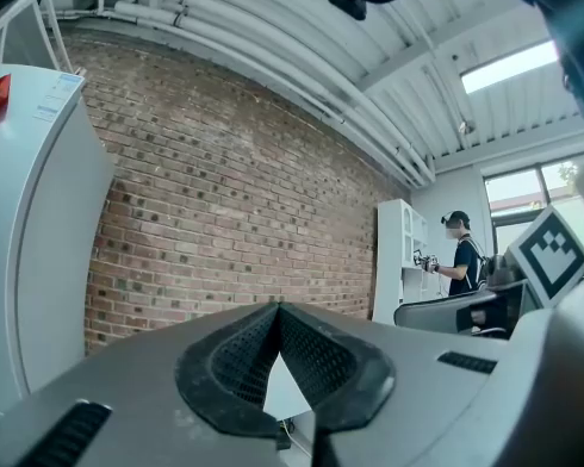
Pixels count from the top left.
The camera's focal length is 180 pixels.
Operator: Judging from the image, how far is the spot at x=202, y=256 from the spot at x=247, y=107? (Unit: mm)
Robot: around 1044 mm
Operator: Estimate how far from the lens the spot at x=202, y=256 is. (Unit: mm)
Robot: around 857 mm
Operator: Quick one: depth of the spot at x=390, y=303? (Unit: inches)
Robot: around 60.7 in
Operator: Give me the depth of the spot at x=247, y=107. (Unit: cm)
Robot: around 106.6 cm
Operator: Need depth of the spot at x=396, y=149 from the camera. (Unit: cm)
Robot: around 178.0 cm
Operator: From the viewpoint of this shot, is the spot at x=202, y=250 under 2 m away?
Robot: yes
